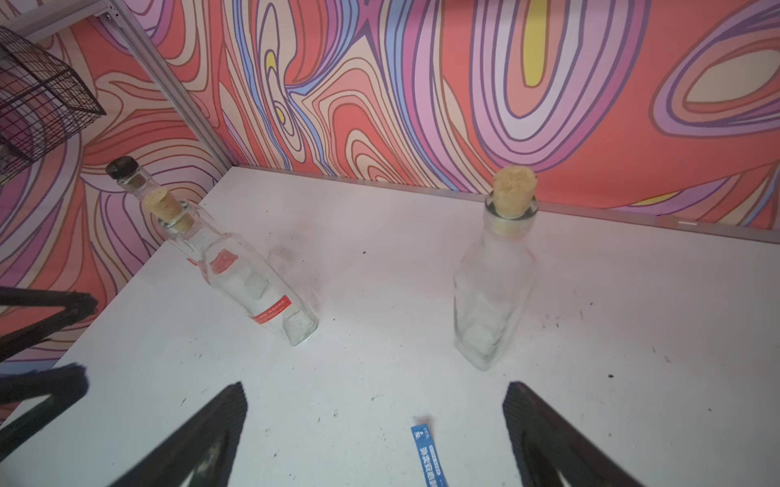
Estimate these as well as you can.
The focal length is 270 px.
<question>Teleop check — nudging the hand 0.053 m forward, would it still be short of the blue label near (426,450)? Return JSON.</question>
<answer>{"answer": true}</answer>
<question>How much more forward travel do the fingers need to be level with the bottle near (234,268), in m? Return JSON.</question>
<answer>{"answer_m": 0.188}</answer>
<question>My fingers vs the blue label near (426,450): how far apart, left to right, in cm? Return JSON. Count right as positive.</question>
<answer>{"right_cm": 5.8}</answer>
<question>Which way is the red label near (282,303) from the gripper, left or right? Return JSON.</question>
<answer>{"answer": "left"}</answer>
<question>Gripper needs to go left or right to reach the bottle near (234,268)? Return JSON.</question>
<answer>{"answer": "left"}</answer>
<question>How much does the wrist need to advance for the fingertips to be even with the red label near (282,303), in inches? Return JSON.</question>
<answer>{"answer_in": 8.8}</answer>
